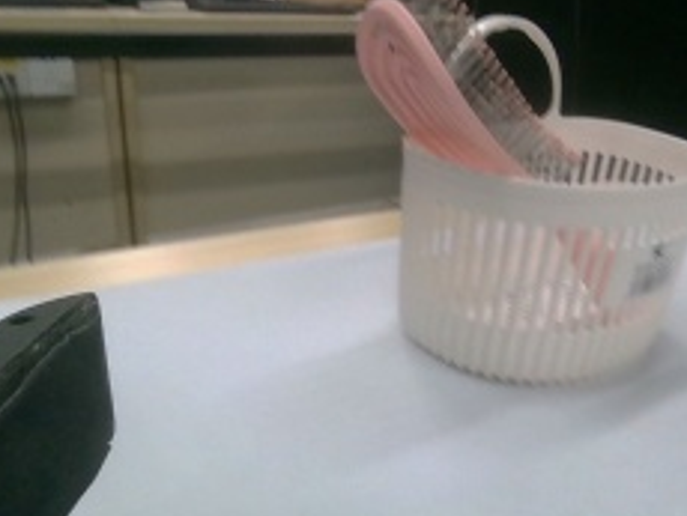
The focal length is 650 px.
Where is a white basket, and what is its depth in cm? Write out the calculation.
Pixel: (539, 260)
Endpoints: (401, 245), (682, 254)
Size in the image = sqrt((682 - 401)**2 + (254 - 245)**2) = 281 px
Real size ~ 12.8 cm
Distance from the camera = focal length * real size / size in the image = 650 * 12.8 / 281 = 29.6 cm
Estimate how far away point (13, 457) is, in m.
0.067
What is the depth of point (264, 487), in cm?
23.7
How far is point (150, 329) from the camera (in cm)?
33.1
